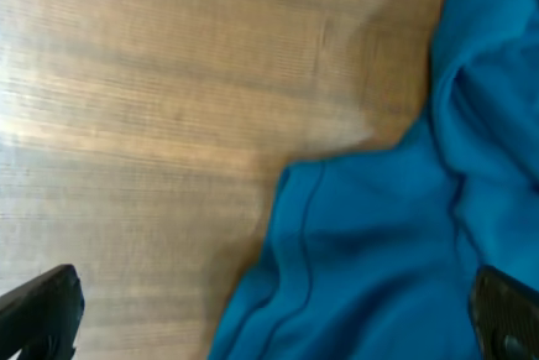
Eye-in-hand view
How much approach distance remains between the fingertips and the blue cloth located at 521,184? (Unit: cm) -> The blue cloth located at 521,184: 15.0 centimeters.
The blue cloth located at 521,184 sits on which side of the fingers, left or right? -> Should be right.
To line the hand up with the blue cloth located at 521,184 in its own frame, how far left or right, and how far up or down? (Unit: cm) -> Go 15.8 centimeters to the right and 6.6 centimeters down.
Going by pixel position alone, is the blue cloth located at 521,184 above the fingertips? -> Yes.
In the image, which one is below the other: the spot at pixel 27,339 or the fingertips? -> In the image, the spot at pixel 27,339 is below the fingertips.
